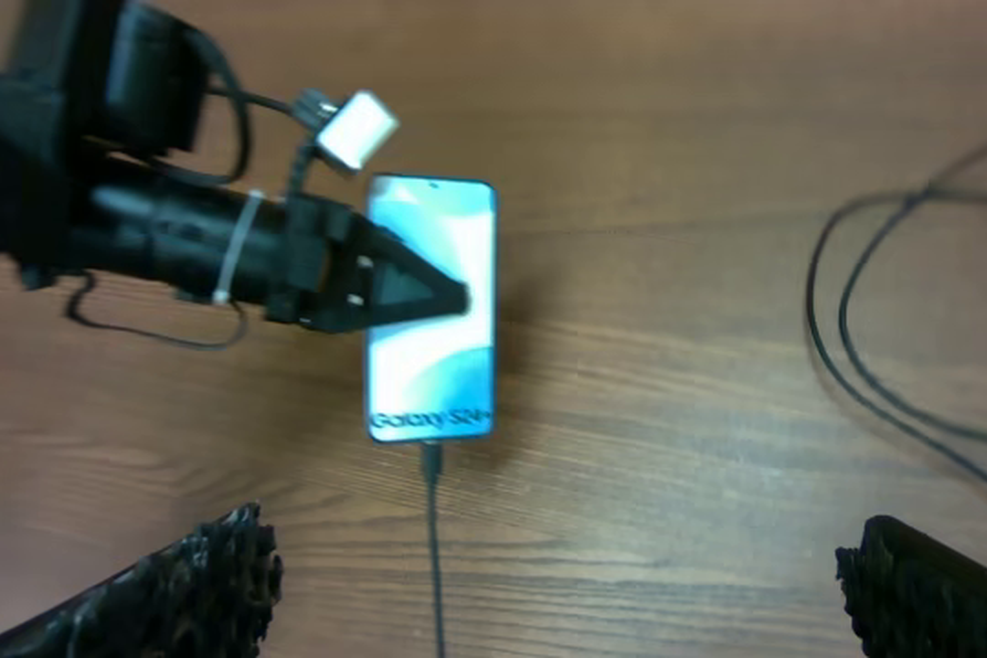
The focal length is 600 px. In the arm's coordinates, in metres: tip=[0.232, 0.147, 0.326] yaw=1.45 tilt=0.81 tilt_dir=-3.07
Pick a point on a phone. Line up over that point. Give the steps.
Phone: at (428, 355)
Spot straight below the gripper: (673, 550)
Offset right in the picture ≈ -0.132 m
Offset up in the picture ≈ 0.108 m
Picture right, in the arm's axes = (cos(yaw), sin(yaw)) = (cos(1.45), sin(1.45)) = (0.121, 0.993)
Picture up, in the arm's axes = (-sin(yaw), cos(yaw)) = (-0.993, 0.121)
Move = offset right · picture right + offset up · picture up = -0.132 · (0.121, 0.993) + 0.108 · (-0.993, 0.121) = (-0.123, -0.118) m
Goal = tip + move = (0.232, 0.147) + (-0.123, -0.118) = (0.109, 0.029) m
Distance to move = √((-0.123)² + (-0.118)²) = 0.170 m
Lined up before the move (within 0.02 m)? 0.170 ≥ 0.02, so no
